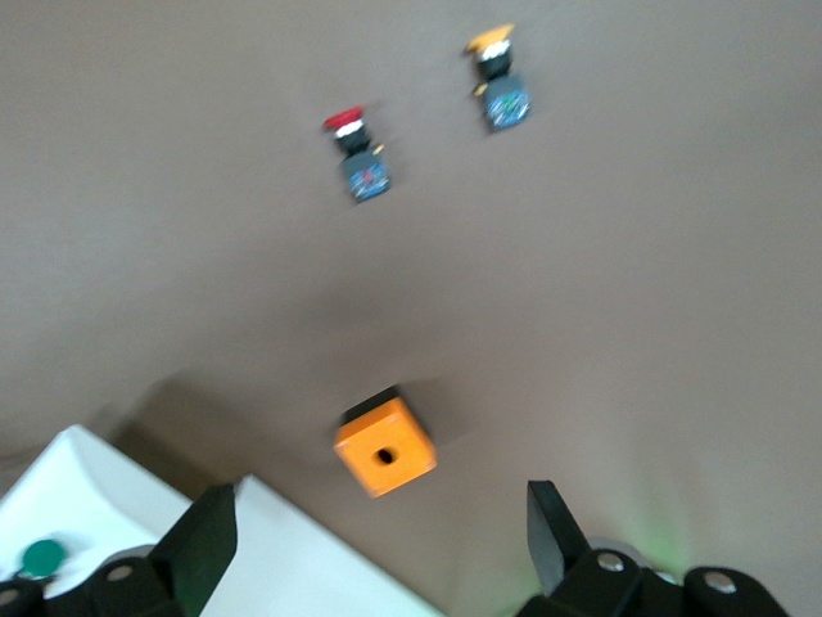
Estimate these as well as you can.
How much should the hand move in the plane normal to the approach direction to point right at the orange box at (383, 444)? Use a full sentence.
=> The alignment correction needed for the orange box at (383, 444) in the gripper's own frame is 17mm to the left and 116mm down.
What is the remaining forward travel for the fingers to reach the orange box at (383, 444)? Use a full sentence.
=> For the fingertips to be even with the orange box at (383, 444), the arm must advance 334mm.
